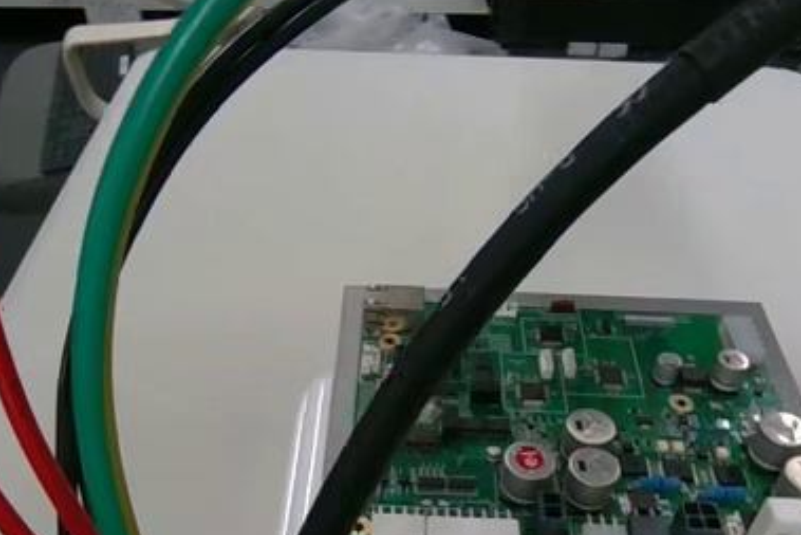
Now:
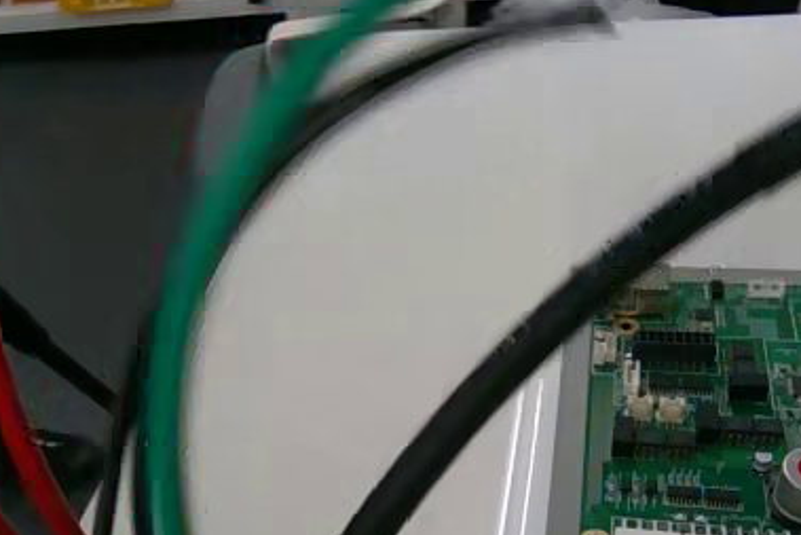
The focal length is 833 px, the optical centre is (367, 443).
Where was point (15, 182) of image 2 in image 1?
out of view
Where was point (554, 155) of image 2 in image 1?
[344, 176]
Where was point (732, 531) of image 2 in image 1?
[465, 512]
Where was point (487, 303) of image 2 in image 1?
[281, 315]
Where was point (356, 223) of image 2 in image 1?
[156, 235]
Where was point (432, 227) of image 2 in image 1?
[230, 241]
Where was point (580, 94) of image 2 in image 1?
[368, 120]
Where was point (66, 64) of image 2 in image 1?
out of view
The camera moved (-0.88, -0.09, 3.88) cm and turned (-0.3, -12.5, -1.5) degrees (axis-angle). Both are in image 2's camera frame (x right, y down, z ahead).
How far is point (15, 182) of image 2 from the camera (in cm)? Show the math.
In image 1: out of view, so can't triangulate
Estimated depth: about 238.0 cm
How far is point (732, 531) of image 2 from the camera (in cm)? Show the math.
In image 1: (465, 512)
Lens distortion: small
With the camera's turn undone = (465, 512) rotated by (0.3, 12.5, 1.5) degrees = (655, 516)
Parallax in x = 655 - 732 = -77 px
Pixels from centre = 655 - 367 = 288 px
Depth = (focal length * move right - pixels from centre * move ahead) / parallax = (833 * (-0.88) - 288 * 3.88) / (-77) = (-733.04 - 1117.44) / (-77) = -1850.48 / (-77) = 24.0 cm
